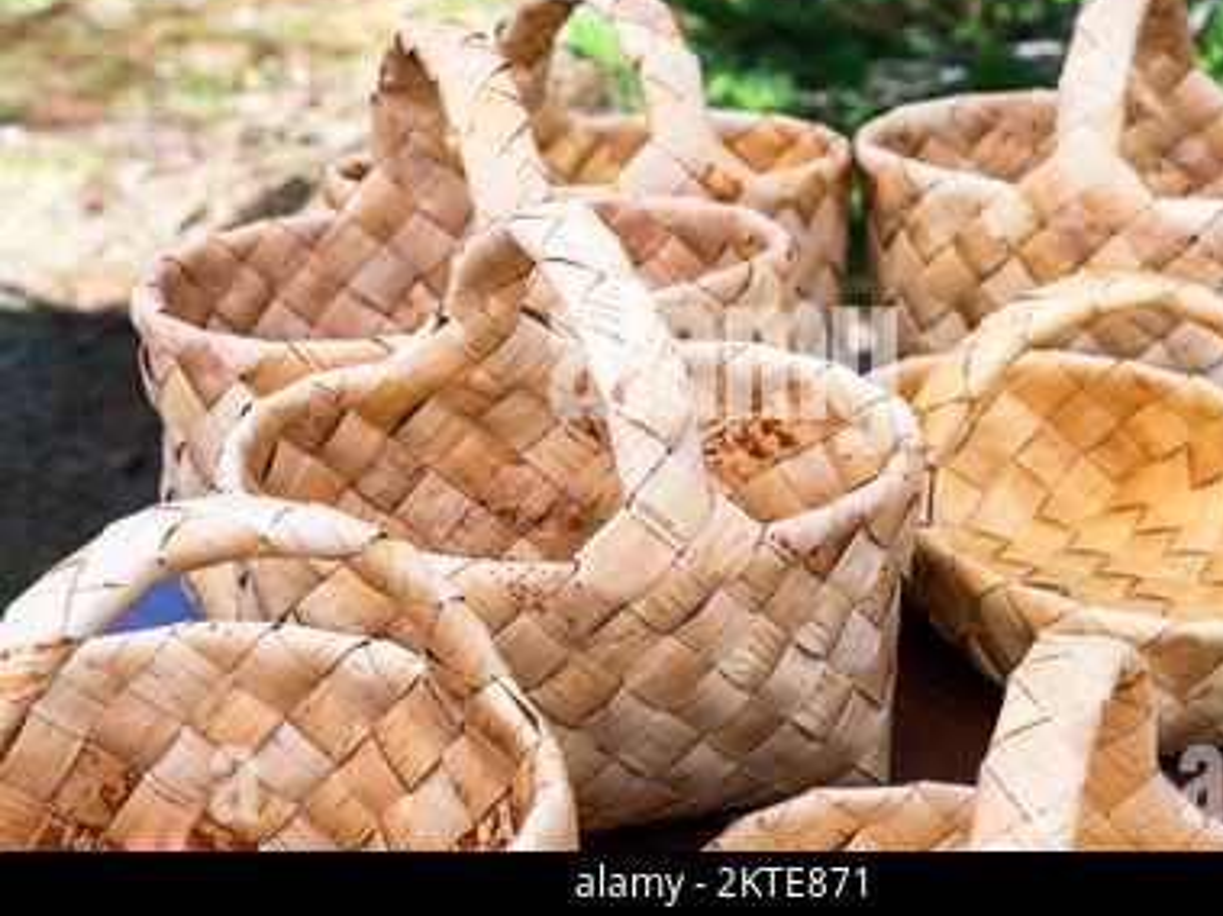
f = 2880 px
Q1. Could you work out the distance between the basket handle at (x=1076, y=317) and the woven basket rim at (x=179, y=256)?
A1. 1.5 feet

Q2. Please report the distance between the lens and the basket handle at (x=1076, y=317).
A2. 4.4 feet

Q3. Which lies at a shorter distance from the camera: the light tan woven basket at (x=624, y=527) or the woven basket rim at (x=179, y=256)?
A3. The light tan woven basket

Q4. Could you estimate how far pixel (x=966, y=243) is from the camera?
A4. 5.0 feet

